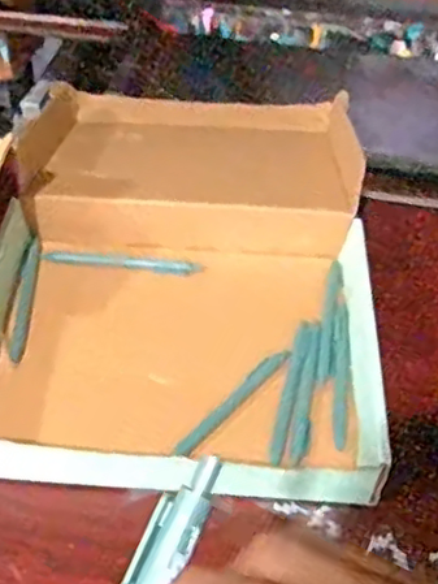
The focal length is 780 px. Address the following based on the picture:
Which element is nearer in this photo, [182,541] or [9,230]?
[182,541]

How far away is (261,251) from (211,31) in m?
0.319

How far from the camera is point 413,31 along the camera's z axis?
2.835 feet

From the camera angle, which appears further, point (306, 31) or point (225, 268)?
point (306, 31)

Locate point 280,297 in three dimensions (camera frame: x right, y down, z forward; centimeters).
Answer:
(5.4, 0.5, 70.8)

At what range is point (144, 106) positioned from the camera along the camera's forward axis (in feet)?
2.903

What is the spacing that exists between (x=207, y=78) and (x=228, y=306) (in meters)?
0.331

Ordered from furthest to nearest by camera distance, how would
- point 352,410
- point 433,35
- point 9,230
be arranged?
point 433,35 > point 9,230 > point 352,410

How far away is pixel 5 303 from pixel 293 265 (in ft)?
0.830

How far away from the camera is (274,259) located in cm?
70.8

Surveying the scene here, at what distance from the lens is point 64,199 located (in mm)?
684

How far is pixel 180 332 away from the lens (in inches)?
28.11

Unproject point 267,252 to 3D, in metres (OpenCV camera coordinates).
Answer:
(0.043, -0.035, 0.709)

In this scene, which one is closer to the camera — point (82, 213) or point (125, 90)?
point (82, 213)

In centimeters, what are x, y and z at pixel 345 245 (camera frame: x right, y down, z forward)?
(11.0, -4.1, 69.5)

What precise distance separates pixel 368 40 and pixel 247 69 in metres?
0.136

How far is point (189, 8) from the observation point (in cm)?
87.7

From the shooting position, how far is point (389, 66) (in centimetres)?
88.6

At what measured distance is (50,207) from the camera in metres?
0.680

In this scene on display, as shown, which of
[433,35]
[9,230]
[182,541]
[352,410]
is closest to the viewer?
[182,541]

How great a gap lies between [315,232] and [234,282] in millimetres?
84

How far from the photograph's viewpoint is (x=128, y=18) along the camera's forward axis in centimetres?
87.3

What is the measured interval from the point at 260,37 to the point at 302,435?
1.635ft
